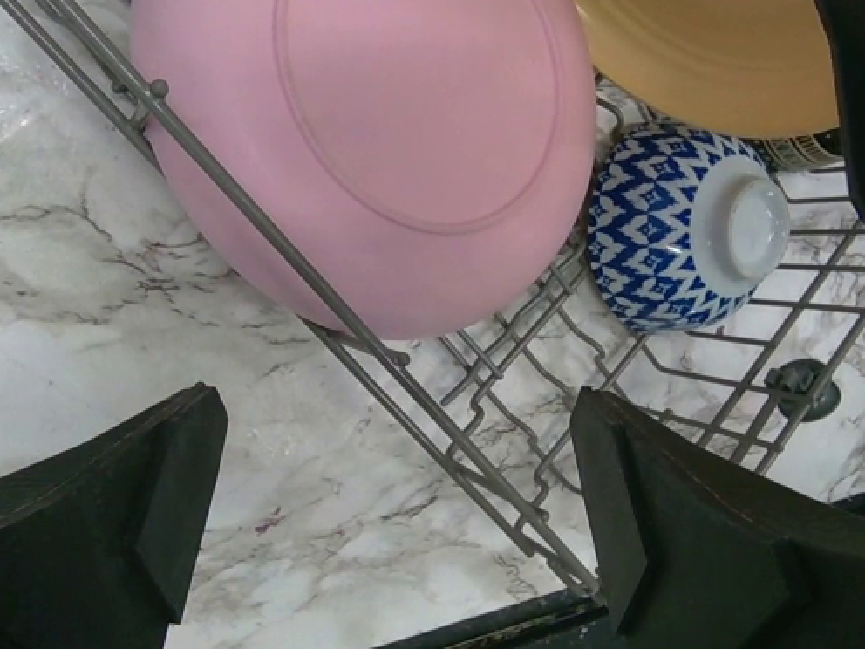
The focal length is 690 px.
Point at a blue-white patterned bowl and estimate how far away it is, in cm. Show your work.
Position in the image: (687, 215)
Endpoints: (588, 227), (789, 227)
Size in the image = 789 - 588 = 201 px
Actual size: about 9.9 cm
Distance = focal length * actual size / size in the image = 690 * 9.9 / 201 = 34.0 cm
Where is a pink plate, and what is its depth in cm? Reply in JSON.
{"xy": [374, 53], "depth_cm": 23.4}
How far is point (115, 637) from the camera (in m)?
0.099
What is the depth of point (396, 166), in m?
0.239
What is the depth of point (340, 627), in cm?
32.4
